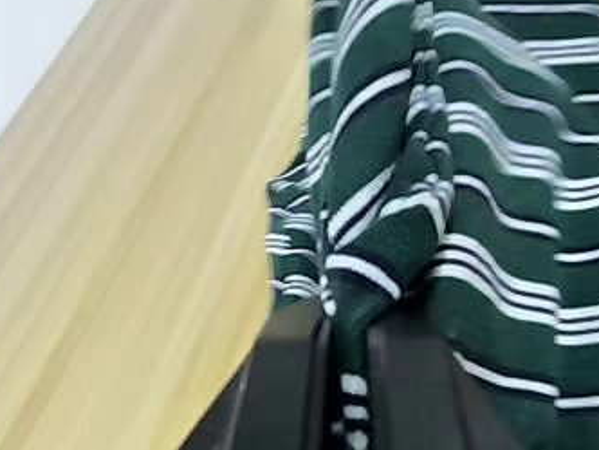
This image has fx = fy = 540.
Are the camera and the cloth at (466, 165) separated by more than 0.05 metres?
yes
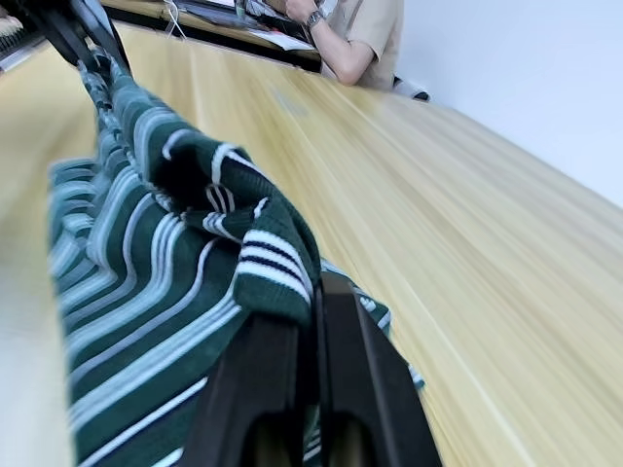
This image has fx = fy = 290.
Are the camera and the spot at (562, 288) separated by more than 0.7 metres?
no
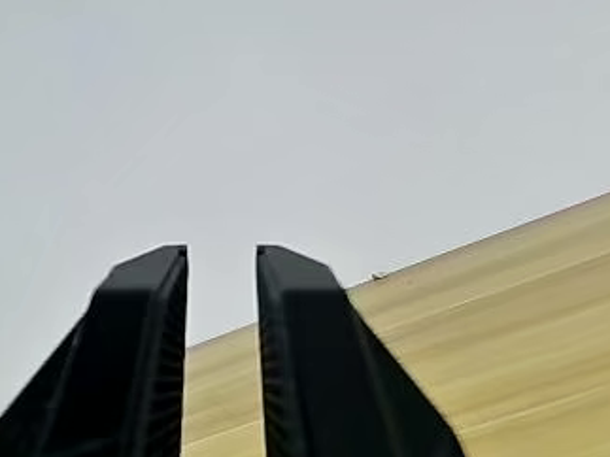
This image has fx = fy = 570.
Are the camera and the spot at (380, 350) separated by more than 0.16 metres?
no
